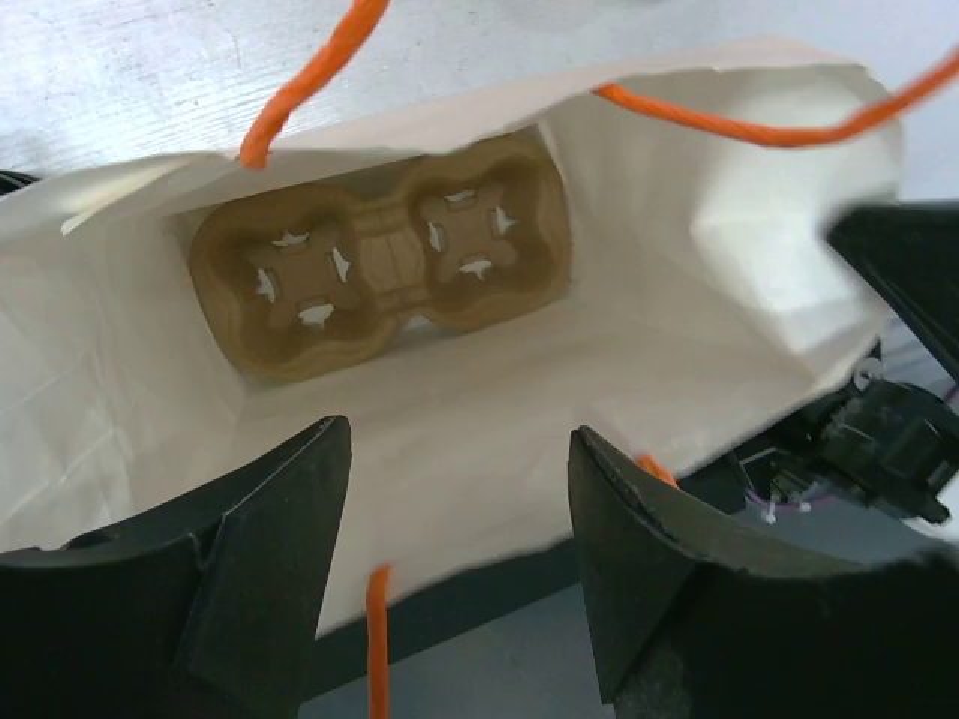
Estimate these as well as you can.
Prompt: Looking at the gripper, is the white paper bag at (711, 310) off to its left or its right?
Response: Right.

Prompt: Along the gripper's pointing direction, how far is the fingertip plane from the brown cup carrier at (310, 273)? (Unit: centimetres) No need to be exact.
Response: 19 cm.

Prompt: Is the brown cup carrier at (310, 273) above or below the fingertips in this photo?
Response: Above.

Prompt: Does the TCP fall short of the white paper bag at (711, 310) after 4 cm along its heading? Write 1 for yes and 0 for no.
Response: 1

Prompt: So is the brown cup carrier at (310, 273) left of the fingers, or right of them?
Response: Left.

